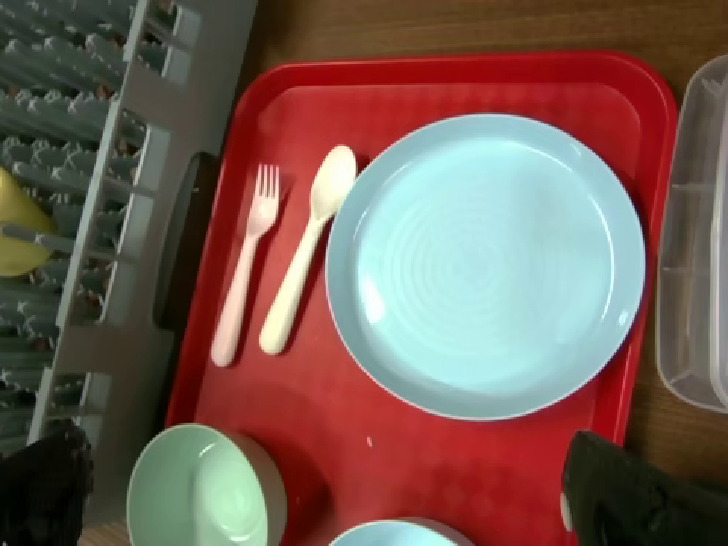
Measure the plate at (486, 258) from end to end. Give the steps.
True size ≈ 18.4 cm
Edges: (326, 267), (643, 267)
Size in the image = 643 - 326 = 317 px
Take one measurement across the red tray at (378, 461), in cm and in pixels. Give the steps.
True size ≈ 29.8 cm
Edges: (203, 263), (644, 326)
Size in the image = √((644 - 203)² + (326 - 263)²) = 445 px
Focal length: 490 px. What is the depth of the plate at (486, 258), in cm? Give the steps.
Depth = focal length × true size / size in the image = 490 × 18.4 / 317 = 28.4 cm
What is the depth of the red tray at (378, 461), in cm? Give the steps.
Depth = focal length × true size / size in the image = 490 × 29.8 / 445 = 32.8 cm
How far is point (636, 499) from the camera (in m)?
0.074
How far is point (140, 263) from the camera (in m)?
0.371
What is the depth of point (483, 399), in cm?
28.6
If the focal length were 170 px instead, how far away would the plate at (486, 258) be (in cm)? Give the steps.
Depth = focal length × true size / size in the image = 170 × 18.4 / 317 = 9.9 cm
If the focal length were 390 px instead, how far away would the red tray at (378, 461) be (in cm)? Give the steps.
Depth = focal length × true size / size in the image = 390 × 29.8 / 445 = 26.1 cm
